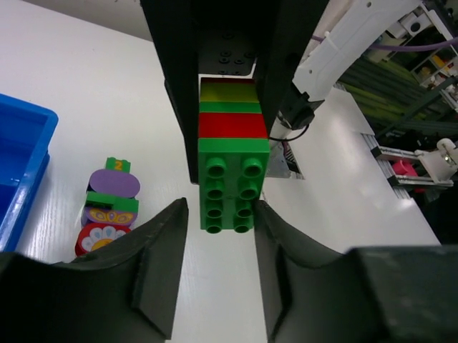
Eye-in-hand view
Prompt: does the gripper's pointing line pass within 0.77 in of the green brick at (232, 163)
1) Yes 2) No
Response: 2

